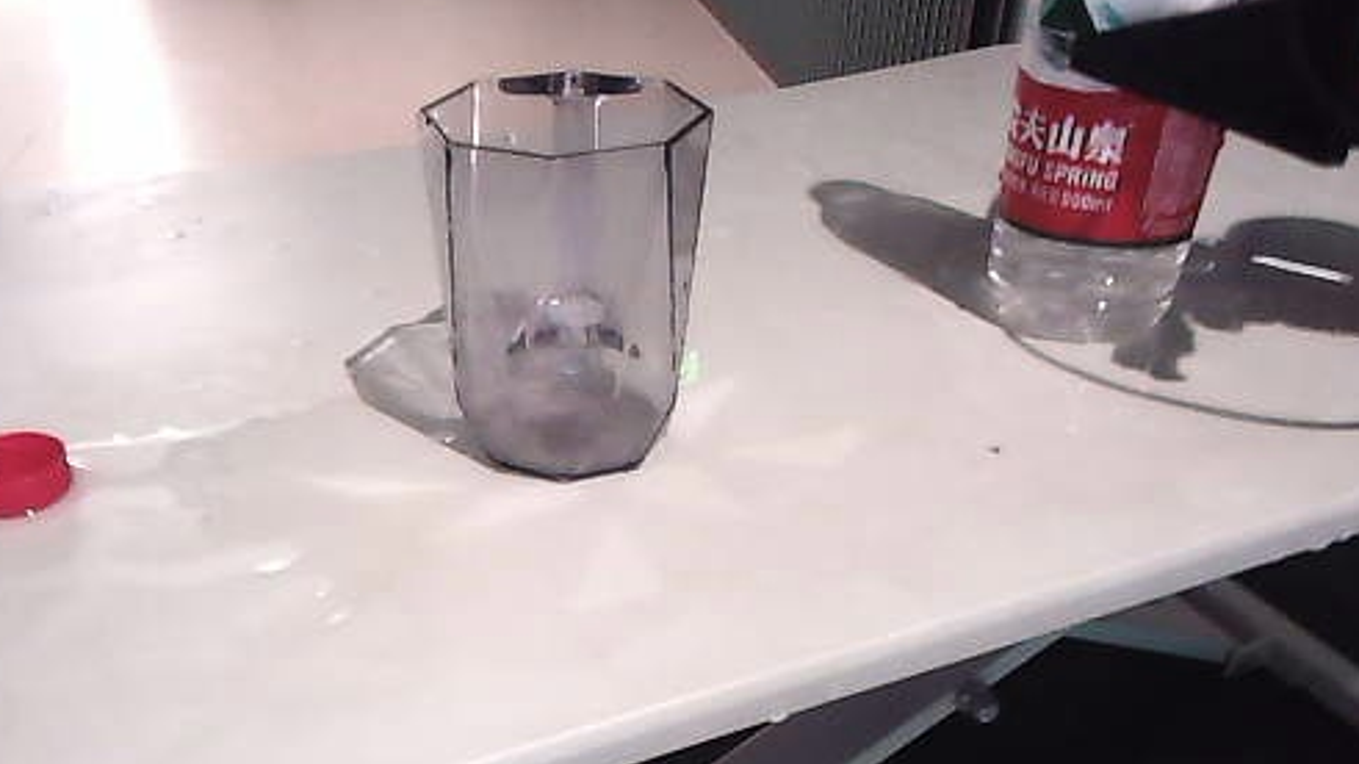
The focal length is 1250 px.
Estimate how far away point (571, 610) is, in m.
0.336
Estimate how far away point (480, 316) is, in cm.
36.8
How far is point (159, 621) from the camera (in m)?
0.336
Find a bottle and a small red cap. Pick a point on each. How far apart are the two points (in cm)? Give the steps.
Bottle: at (1102, 161), depth ~ 41.4 cm
Small red cap: at (15, 471), depth ~ 38.0 cm
Difference in the image plane ~ 35.7 cm
Depth difference = 41.4 - 38.0 = 3.4 cm
Total distance = sqrt(difference in the image plane**2 + depth difference**2) = sqrt(35.7**2 + 3.4**2) = 35.9 cm
